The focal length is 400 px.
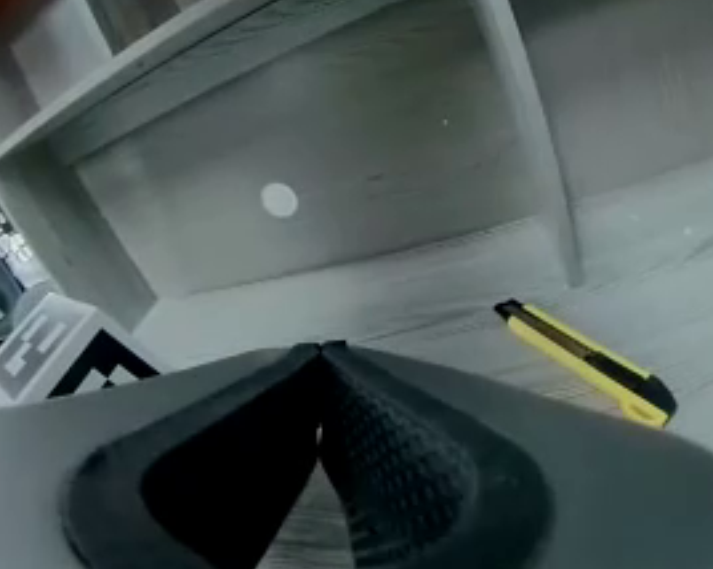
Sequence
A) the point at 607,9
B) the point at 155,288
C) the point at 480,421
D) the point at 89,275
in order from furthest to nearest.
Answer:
the point at 155,288
the point at 89,275
the point at 607,9
the point at 480,421

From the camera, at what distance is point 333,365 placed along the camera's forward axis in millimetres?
109

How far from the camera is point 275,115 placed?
1.383ft

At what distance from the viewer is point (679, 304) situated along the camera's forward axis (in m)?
0.282

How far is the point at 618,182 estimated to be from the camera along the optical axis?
0.407 m

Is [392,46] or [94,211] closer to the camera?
[392,46]

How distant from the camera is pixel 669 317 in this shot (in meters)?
0.281

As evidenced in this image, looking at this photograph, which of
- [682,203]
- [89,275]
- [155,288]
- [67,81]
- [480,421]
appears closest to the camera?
[480,421]

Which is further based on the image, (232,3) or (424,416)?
(232,3)

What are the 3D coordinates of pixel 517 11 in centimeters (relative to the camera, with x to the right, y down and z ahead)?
(16.3, -24.7, 30.9)

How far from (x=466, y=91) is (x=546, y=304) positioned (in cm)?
22.0

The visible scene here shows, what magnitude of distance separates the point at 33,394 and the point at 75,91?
0.304 meters

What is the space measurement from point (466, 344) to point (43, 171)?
1.939 feet

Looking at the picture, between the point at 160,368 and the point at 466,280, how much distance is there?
1.022 feet

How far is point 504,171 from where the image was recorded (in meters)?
0.423

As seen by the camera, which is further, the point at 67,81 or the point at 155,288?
the point at 155,288

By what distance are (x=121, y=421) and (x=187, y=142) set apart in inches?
18.58

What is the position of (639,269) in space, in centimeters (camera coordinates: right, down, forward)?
(24.7, 0.2, 32.5)

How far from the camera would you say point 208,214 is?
1.750ft

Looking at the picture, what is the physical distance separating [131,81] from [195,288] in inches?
13.65

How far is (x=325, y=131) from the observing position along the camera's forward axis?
0.426m

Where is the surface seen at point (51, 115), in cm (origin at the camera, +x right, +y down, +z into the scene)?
(-31.5, -15.1, 32.0)

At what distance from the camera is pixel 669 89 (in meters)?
0.330
